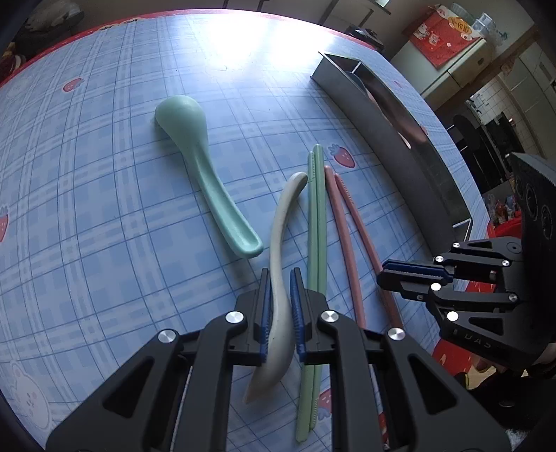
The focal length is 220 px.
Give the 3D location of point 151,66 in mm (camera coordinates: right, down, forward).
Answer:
(-133, -166, 152)

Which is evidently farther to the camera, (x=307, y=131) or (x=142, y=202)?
(x=307, y=131)

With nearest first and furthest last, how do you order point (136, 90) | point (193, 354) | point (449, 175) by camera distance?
point (193, 354) → point (136, 90) → point (449, 175)

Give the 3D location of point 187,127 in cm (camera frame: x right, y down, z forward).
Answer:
(-6.2, -6.7, 12.9)

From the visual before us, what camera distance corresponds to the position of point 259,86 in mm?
190

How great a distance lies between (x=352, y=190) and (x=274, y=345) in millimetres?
142

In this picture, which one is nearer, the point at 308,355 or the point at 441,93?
the point at 308,355

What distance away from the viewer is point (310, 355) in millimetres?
67

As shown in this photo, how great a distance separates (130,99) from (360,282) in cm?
24.7

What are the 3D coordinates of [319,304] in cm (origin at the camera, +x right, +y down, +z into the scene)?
(1.8, 3.5, 9.1)

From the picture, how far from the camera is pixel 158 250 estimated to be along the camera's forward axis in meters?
0.112

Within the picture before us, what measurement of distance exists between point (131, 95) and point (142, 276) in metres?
0.157

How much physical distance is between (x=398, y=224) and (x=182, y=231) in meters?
0.191

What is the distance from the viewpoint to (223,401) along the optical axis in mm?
46

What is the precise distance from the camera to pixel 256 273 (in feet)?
0.426

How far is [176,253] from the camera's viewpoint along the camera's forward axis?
0.380 feet

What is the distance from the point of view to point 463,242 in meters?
0.136

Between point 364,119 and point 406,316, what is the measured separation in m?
0.207

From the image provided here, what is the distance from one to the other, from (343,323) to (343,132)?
0.650ft

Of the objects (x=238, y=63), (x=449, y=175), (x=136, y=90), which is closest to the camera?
(x=136, y=90)

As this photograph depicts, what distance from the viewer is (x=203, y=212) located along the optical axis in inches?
5.12

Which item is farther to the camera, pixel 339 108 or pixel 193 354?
pixel 339 108

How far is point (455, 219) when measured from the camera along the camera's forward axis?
0.748 feet
